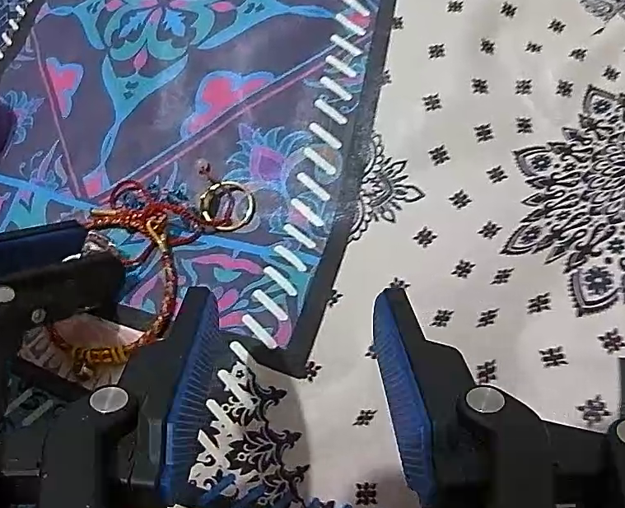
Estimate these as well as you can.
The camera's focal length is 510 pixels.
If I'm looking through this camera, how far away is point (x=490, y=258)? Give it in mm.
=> 156 millimeters
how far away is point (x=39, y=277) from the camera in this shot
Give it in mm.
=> 143 millimeters
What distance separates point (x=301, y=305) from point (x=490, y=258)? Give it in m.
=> 0.06 meters
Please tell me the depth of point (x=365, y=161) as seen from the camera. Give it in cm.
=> 19 centimeters
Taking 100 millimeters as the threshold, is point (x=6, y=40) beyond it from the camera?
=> yes
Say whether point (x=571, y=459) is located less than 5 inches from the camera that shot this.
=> yes
